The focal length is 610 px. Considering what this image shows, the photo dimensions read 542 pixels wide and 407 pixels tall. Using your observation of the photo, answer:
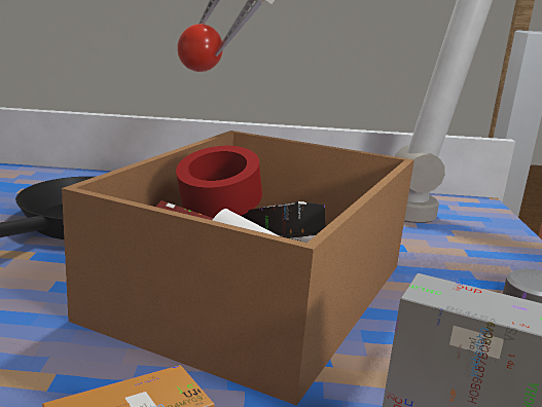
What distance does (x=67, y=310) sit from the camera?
2.447ft

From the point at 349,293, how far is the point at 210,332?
0.576ft

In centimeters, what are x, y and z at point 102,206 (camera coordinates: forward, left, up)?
(64.9, 18.2, -0.3)

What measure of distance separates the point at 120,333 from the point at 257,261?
0.21m

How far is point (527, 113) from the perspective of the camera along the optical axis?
2061mm

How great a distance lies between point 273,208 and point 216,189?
0.235 feet

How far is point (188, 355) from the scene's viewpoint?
653 mm

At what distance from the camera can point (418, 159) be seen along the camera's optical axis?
1.12 m

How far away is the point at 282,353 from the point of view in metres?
0.60

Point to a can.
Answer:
(540, 288)

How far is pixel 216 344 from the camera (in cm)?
63.2

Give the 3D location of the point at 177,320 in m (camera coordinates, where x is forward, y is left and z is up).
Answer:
(0.647, 0.100, -0.125)

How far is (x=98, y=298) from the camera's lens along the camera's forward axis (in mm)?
689

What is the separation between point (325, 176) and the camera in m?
0.96
